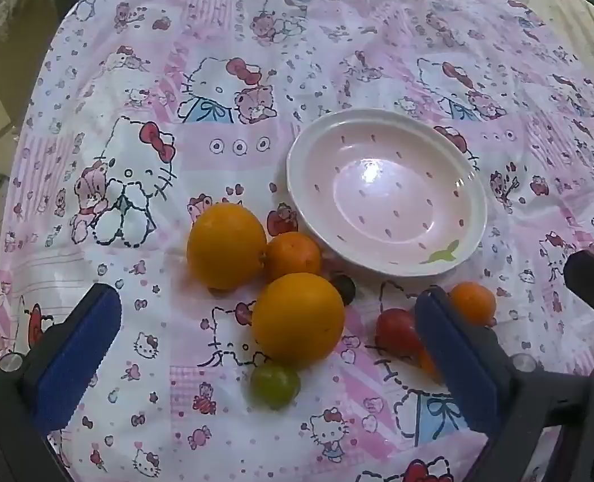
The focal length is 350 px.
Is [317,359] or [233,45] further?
[233,45]

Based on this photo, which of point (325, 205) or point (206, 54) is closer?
point (325, 205)

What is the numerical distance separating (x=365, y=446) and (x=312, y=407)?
4.6cm

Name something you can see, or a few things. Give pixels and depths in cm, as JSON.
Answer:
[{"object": "pink plate", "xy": [386, 188], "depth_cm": 33.7}, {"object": "green fruit", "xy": [274, 386], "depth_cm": 20.8}]

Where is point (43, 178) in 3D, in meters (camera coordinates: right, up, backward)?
(-0.267, 0.058, -0.293)

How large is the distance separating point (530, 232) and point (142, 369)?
386mm

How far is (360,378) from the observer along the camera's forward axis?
9.24 inches

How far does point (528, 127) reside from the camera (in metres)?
0.390

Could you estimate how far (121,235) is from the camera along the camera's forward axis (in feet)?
0.808

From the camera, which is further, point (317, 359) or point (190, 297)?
point (190, 297)

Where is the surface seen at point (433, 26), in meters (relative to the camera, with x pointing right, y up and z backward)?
(0.244, 0.353, -0.478)

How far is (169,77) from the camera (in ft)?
1.156

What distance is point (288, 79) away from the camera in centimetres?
37.9

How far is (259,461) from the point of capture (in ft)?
0.613

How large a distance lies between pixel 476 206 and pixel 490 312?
0.368 feet

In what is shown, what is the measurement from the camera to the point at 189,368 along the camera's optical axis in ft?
0.704

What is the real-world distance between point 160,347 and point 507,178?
39.9 cm

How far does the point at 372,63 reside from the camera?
1.412ft
